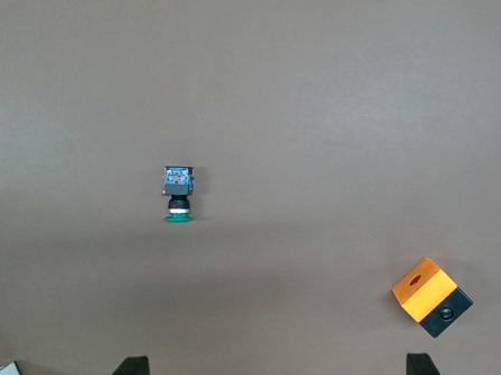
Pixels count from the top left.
**What distance is the orange box at (431, 295) from the camera at, in centimetres? Roughly is fine.**
57

**distance left right from fingers to the orange box at (431, 295), in centimetres? Roughly is fine.**
right by 18

